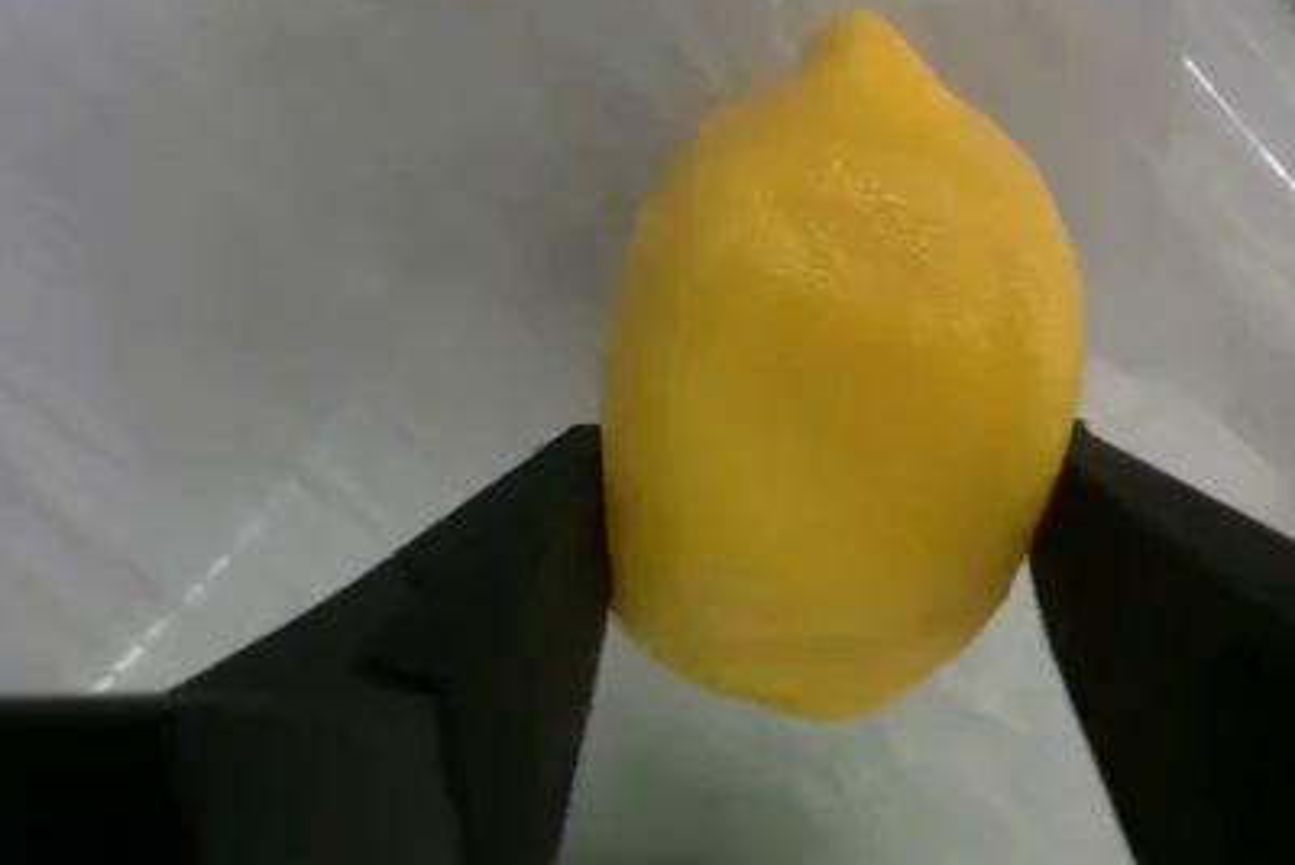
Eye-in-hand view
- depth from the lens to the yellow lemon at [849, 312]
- Roughly 9.0 cm.
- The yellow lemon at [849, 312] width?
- Roughly 4.2 cm.
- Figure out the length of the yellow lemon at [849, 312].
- Roughly 6.1 cm.
